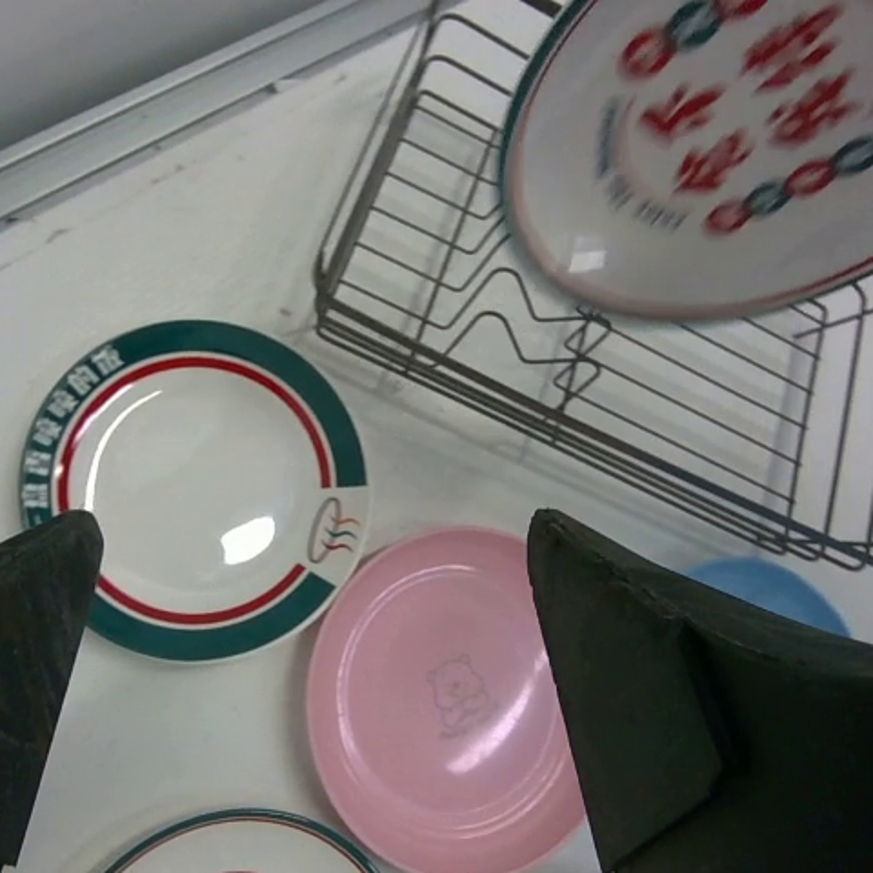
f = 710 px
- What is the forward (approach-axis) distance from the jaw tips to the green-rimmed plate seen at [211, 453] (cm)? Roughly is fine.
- 19 centimetres along the approach axis.
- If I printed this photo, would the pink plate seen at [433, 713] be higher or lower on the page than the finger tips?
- In the photo, the pink plate seen at [433, 713] appears lower than the finger tips.
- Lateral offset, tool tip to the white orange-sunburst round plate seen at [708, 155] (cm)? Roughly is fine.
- 15 centimetres right to line up with the white orange-sunburst round plate seen at [708, 155].
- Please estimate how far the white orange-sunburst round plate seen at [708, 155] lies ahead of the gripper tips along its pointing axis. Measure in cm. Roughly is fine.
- 18 centimetres more.
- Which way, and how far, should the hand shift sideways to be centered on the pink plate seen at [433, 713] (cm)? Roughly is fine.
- About 6 centimetres right, I think.
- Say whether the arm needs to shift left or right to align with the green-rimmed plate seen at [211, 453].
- Left for the green-rimmed plate seen at [211, 453].
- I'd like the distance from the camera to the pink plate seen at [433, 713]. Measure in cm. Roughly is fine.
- Its depth is about 43 centimetres.
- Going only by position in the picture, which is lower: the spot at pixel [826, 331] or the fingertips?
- In the picture, the fingertips appear lower than the spot at pixel [826, 331].
